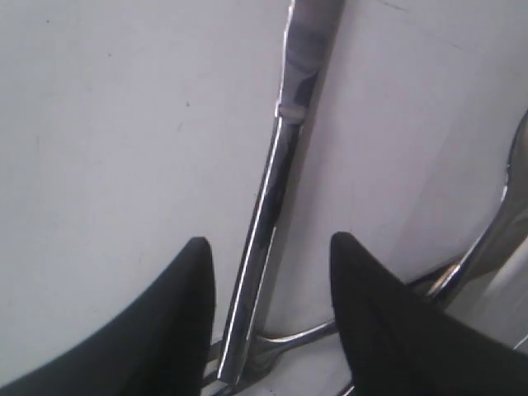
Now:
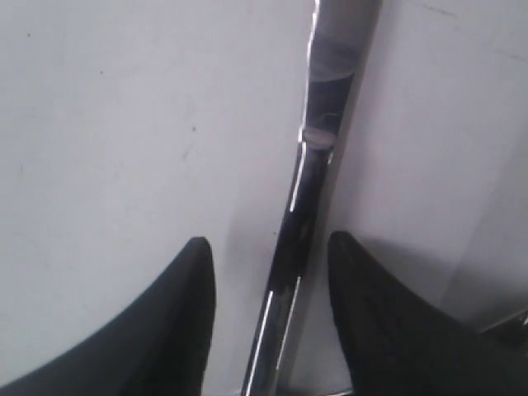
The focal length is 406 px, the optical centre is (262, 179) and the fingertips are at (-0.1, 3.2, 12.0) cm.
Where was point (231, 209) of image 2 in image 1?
[218, 175]
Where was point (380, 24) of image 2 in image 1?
[344, 18]
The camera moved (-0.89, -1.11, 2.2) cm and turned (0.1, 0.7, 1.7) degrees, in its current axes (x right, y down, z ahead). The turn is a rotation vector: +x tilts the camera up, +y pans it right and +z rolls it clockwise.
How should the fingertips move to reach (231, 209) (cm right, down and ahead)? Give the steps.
In image 1: (218, 175)
Lens distortion: small
Corrected for the turn = (218, 175) rotated by (-0.1, -0.7, -1.7) degrees = (213, 177)
Disparity in y = 177 - 209 = -32 px
Pixels from centre = 177 - 179 = -2 px
Depth = (focal length * move down - pixels from centre * move ahead) / disparity = (406 * (-1.11) - (-2) * 2.2) / (-32) = (-450.66 - (-4.4)) / (-32) = -446.26 / (-32) = 13.9 cm
Right of the camera = (x - centre x) * depth / focal length = (231 - 262) * 13.9 / 406 = -1.1 cm
Down from the camera = (y - centre y) * depth / focal length = (209 - 179) * 13.9 / 406 = 1.0 cm
From the fingertips = (right, down, depth) - fingertips = (-1.1, 1.0, 13.9) - (-0.1, 3.2, 12.0) = (-1.0, -2.2, 1.9) cm
Would the fingertips close on that exact spot? no
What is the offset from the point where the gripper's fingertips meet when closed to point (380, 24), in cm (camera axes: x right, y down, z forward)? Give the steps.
In image 1: (344, 18)
Lens distortion: small
Corrected for the turn = (344, 18) rotated by (-0.1, -0.7, -1.7) degrees = (334, 17)
Disparity in x = 334 - 380 = -46 px
Pixels from centre = 334 - 262 = 72 px
Depth = (focal length * move right - pixels from centre * move ahead) / disparity = (406 * (-0.89) - 72 * 2.2) / (-46) = (-361.34 - 158.4) / (-46) = -519.74 / (-46) = 11.3 cm
Right of the camera = (x - centre x) * depth / focal length = (380 - 262) * 11.3 / 406 = 3.3 cm
Down from the camera = (y - centre y) * depth / focal length = (24 - 179) * 11.3 / 406 = -4.3 cm
From the fingertips = (right, down, depth) - fingertips = (3.3, -4.3, 11.3) - (-0.1, 3.2, 12.0) = (3.4, -7.5, -0.7) cm
Would the fingertips close on that exact spot? no
